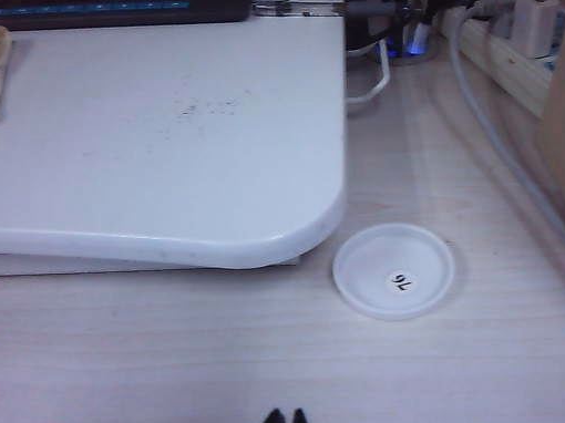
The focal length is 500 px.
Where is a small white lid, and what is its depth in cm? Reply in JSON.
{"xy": [393, 268], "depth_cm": 29.1}
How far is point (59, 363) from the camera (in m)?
0.255
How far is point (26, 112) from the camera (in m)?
0.317
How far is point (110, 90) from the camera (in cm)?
33.5
